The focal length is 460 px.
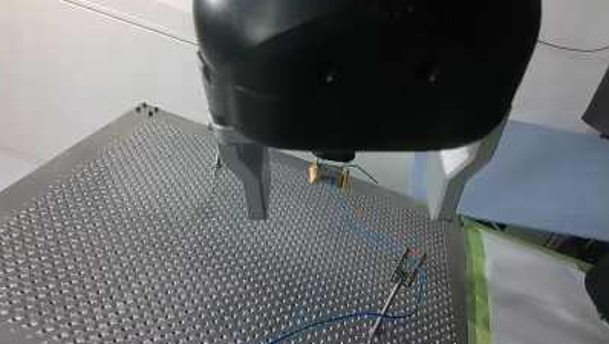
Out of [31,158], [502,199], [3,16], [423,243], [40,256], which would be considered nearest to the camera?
[40,256]

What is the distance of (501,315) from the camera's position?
0.829 meters

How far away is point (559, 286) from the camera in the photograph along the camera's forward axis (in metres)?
0.977

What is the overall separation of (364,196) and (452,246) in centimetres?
21.8

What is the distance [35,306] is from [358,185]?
69.2cm

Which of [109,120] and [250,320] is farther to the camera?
[109,120]

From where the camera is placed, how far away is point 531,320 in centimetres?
85.1

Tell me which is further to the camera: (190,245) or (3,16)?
(3,16)

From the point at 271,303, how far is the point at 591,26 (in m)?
1.261

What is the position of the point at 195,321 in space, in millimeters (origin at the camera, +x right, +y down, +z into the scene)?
(-150, 206, 639)

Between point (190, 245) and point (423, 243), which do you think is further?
point (423, 243)

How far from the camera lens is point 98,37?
158.8cm

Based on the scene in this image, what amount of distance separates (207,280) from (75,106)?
1.300 metres

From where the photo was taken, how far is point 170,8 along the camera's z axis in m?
1.687

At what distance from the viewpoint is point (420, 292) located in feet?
2.550

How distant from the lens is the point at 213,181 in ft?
3.087

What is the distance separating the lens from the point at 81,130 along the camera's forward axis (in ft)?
5.847

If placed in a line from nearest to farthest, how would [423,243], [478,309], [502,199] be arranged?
1. [478,309]
2. [423,243]
3. [502,199]

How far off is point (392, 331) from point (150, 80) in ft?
4.115

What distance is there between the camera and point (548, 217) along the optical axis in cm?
109.4

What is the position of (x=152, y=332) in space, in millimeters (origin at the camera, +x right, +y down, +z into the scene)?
(-198, 210, 607)

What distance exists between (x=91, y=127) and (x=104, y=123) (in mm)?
65

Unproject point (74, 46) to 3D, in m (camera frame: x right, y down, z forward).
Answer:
(-0.783, -0.427, 1.623)
